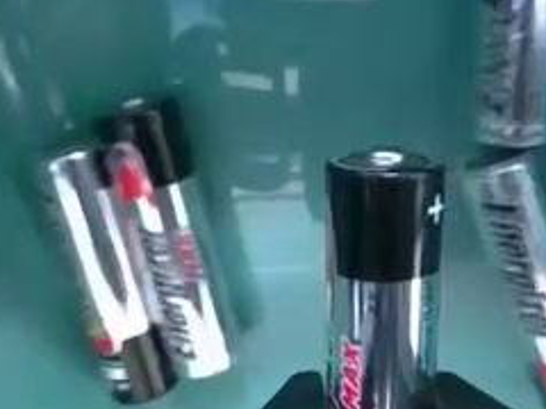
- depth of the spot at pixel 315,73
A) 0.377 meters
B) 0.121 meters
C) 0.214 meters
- B)
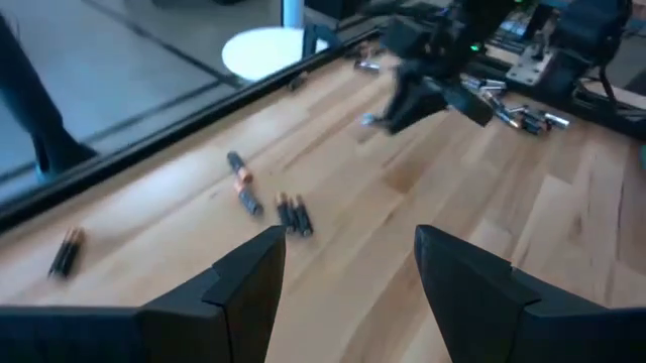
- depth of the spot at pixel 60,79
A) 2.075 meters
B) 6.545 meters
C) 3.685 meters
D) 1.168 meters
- A)
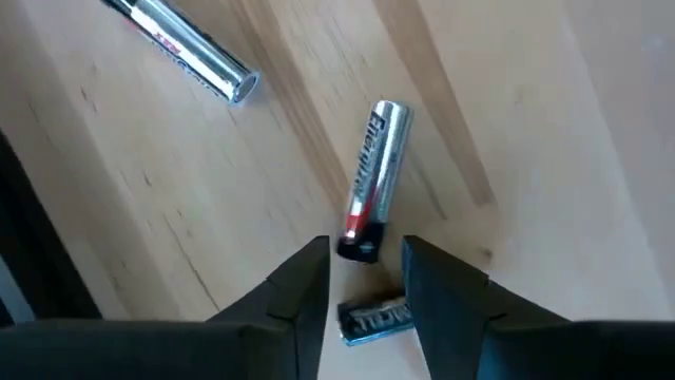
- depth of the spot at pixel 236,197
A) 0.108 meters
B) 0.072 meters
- A)
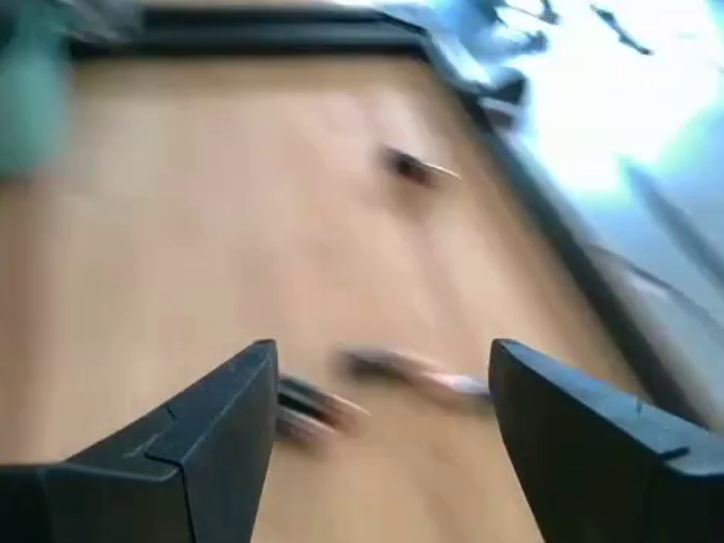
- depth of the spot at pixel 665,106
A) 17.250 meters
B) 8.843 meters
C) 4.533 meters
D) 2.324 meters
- D)
